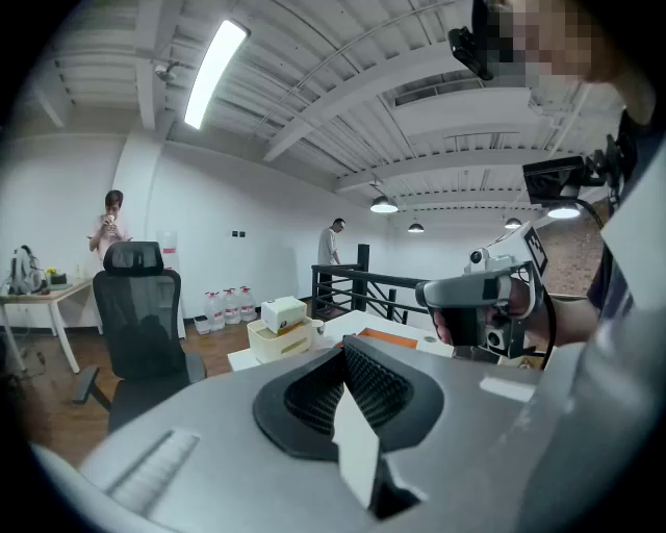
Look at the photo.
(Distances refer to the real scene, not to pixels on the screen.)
distance from the point at column 439, row 257 to the point at column 283, row 210 is roughly 3.83 meters
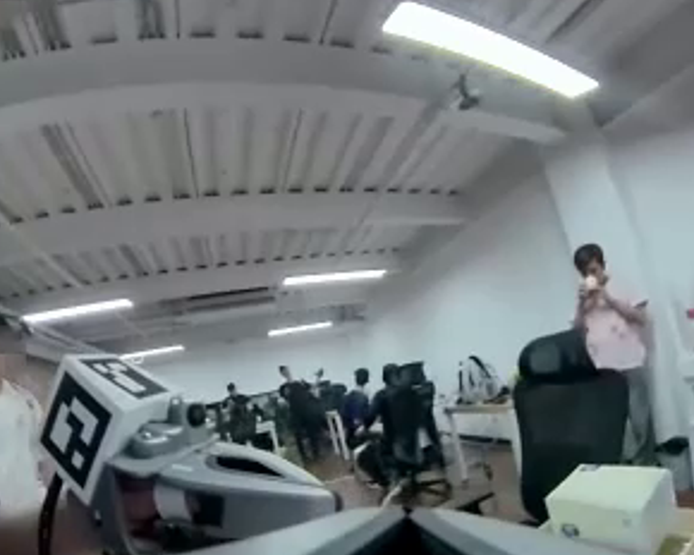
distance from the point at column 625, row 94 to the point at column 556, row 65 is roughly 1.14 meters
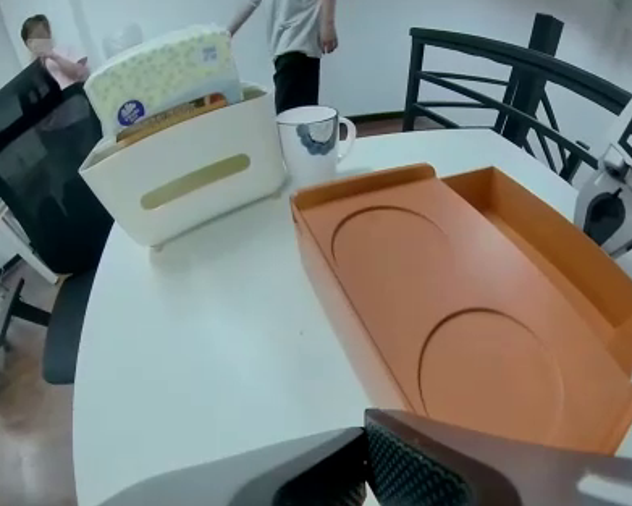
distance from the point at column 285, row 327 to the point at column 170, row 278 is roughly 0.14 meters
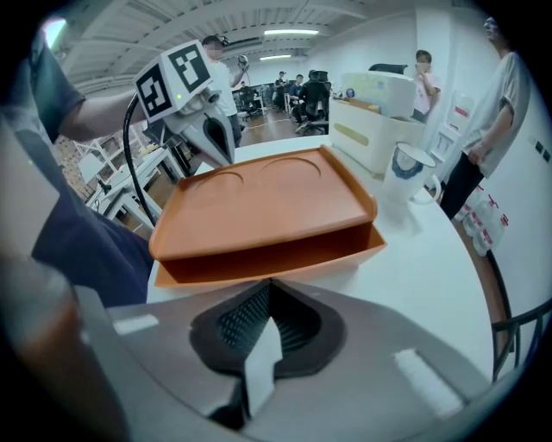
distance from the point at column 309, row 179 to the point at column 228, row 173 is roughly 0.12 meters
